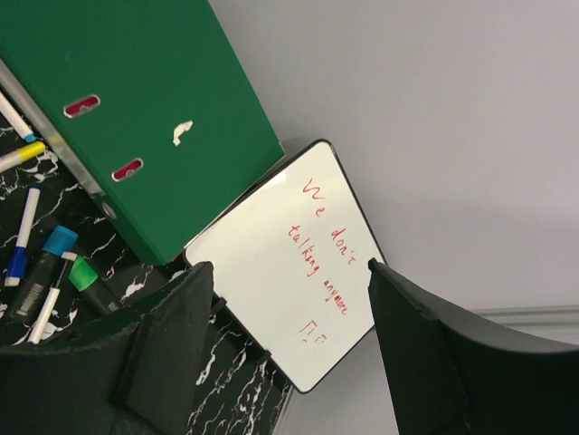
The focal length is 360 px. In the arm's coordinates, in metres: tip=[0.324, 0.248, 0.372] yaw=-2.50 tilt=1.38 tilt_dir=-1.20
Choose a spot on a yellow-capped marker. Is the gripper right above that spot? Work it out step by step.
Yellow-capped marker: at (29, 151)
Where the gripper would land: left of the picture
Gap right in the picture ~ -0.017 m (measured parallel to the ground, though from here the point appears right of the landing spot)
Gap up in the picture ~ 0.179 m
Picture right, in the arm's axes = (cos(yaw), sin(yaw)) = (cos(-2.50), sin(-2.50)) = (-0.801, -0.598)
Picture up, in the arm's axes = (-sin(yaw), cos(yaw)) = (0.598, -0.801)
Move = gap right * picture right + gap up * picture up = -0.017 * (-0.801, -0.598) + 0.179 * (0.598, -0.801) = (0.121, -0.133) m
New position = tip + move = (0.324, 0.248) + (0.121, -0.133) = (0.445, 0.115) m
Length of the move = sqrt(0.121**2 + (-0.133)**2) = 0.180 m
Lined up (within 0.02 m)? 0.180 >= 0.02, so no
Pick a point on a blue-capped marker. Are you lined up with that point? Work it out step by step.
Blue-capped marker: at (16, 266)
Where the gripper would land: left of the picture
Gap right in the picture ~ 0.002 m
Gap up in the picture ~ 0.052 m
Picture right, in the arm's axes = (cos(yaw), sin(yaw)) = (cos(-2.50), sin(-2.50)) = (-0.801, -0.598)
Picture up, in the arm's axes = (-sin(yaw), cos(yaw)) = (0.598, -0.801)
Move = gap right * picture right + gap up * picture up = 0.002 * (-0.801, -0.598) + 0.052 * (0.598, -0.801) = (0.029, -0.043) m
New position = tip + move = (0.324, 0.248) + (0.029, -0.043) = (0.353, 0.205) m
Length of the move = sqrt(0.029**2 + (-0.043)**2) = 0.052 m
Lined up (within 0.02 m)? 0.052 >= 0.02, so no
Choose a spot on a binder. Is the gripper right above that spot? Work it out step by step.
Binder: at (136, 90)
Where the gripper would land: left of the picture
Gap right in the picture ~ 0.045 m
Gap up in the picture ~ 0.264 m
Picture right, in the arm's axes = (cos(yaw), sin(yaw)) = (cos(-2.50), sin(-2.50)) = (-0.801, -0.598)
Picture up, in the arm's axes = (-sin(yaw), cos(yaw)) = (0.598, -0.801)
Move = gap right * picture right + gap up * picture up = 0.045 * (-0.801, -0.598) + 0.264 * (0.598, -0.801) = (0.122, -0.238) m
New position = tip + move = (0.324, 0.248) + (0.122, -0.238) = (0.446, 0.010) m
Length of the move = sqrt(0.122**2 + (-0.238)**2) = 0.267 m
Lined up (within 0.02 m)? 0.267 >= 0.02, so no
